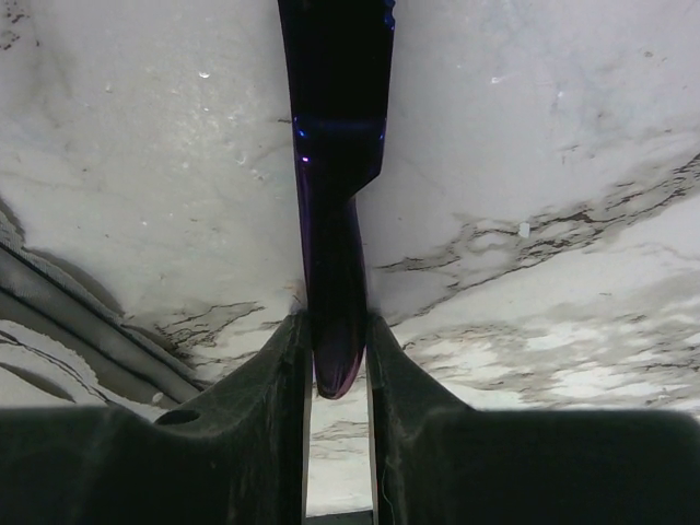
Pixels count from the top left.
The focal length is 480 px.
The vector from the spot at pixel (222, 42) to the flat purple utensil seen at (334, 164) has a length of 3 centimetres.
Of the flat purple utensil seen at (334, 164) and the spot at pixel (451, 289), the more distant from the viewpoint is the spot at pixel (451, 289).
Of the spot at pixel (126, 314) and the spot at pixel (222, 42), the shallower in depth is the spot at pixel (222, 42).
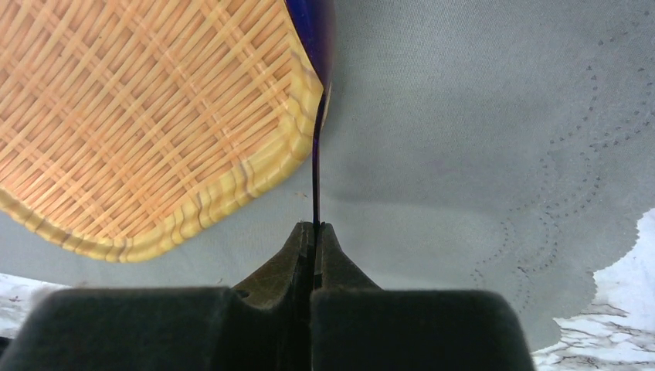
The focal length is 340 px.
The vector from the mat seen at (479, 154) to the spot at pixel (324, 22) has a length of 9 centimetres.
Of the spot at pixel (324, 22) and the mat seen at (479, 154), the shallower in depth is the spot at pixel (324, 22).
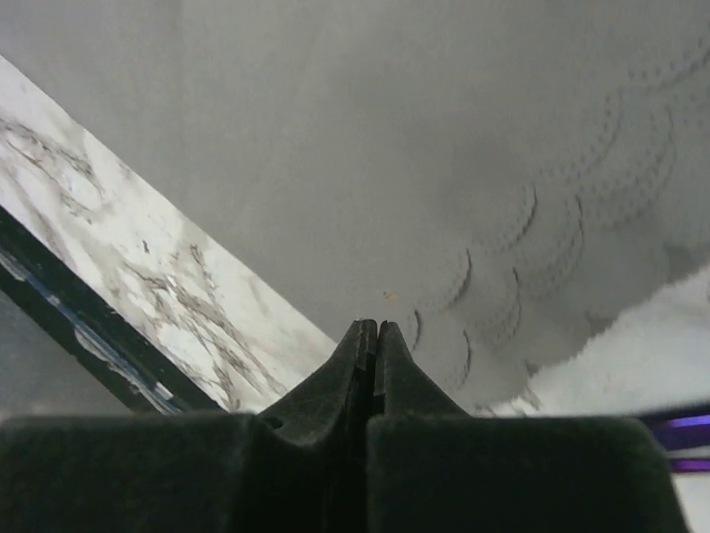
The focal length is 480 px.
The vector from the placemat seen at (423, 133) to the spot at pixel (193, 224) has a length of 16 centimetres.
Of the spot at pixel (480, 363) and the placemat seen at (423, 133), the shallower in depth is the placemat seen at (423, 133).
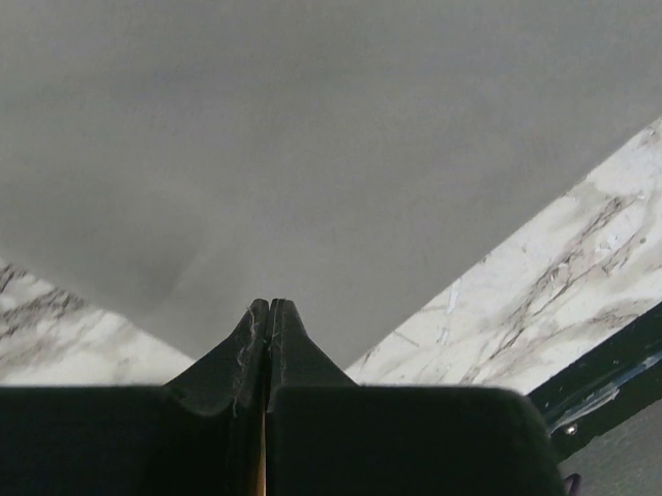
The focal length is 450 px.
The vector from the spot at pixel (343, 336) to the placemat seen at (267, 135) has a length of 12 centimetres.
